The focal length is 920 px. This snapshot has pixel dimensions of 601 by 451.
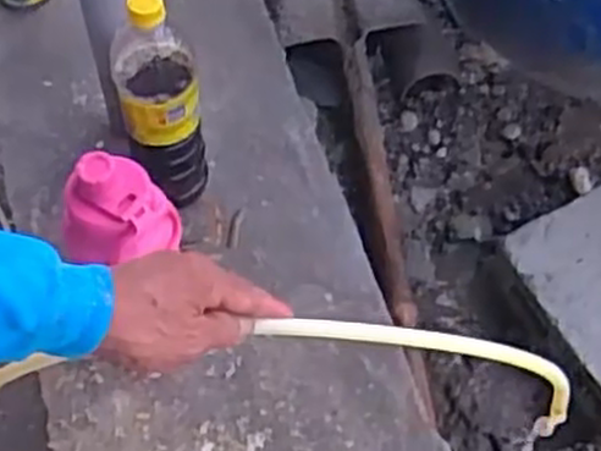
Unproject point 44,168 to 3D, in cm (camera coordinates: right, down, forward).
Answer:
(-28.2, -6.4, 99.9)

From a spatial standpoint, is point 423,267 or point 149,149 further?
point 423,267

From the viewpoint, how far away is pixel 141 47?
84.5cm

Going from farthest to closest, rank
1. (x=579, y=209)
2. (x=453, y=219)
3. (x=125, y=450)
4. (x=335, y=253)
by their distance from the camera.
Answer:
(x=453, y=219)
(x=579, y=209)
(x=335, y=253)
(x=125, y=450)

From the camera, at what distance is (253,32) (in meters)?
1.128

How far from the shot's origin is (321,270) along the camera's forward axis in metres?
0.938

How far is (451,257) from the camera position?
1.290 metres

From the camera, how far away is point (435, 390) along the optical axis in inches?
47.64

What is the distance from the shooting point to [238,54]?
1.112 m

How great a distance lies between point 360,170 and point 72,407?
0.608m

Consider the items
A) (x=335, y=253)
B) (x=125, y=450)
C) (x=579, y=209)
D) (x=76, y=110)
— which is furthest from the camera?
(x=579, y=209)

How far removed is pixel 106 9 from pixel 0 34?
0.374m

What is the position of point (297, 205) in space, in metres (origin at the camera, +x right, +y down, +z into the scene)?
(-0.004, -0.021, 1.005)

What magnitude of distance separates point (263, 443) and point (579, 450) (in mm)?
472

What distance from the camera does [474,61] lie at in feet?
4.671

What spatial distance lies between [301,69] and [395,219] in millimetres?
293

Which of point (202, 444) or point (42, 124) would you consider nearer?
point (202, 444)

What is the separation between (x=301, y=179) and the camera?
102.3 centimetres

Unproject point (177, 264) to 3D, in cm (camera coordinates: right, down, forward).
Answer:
(-7.1, 2.2, 52.5)

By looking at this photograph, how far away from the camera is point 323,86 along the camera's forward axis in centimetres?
142.8

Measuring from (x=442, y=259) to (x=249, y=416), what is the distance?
1.650ft

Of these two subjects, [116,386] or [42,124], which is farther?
[42,124]

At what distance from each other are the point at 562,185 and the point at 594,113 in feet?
0.424
